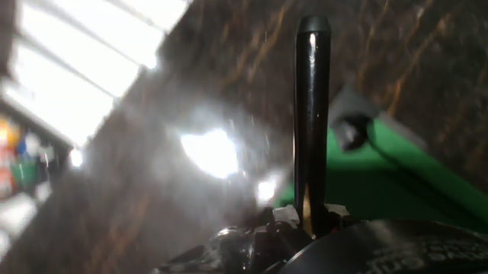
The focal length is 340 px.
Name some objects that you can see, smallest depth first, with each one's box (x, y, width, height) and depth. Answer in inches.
green mat: [326, 119, 162, 114], 11.9 in
small black object: [333, 114, 39, 37], 13.0 in
green bottle: [11, 158, 27, 30], 13.4 in

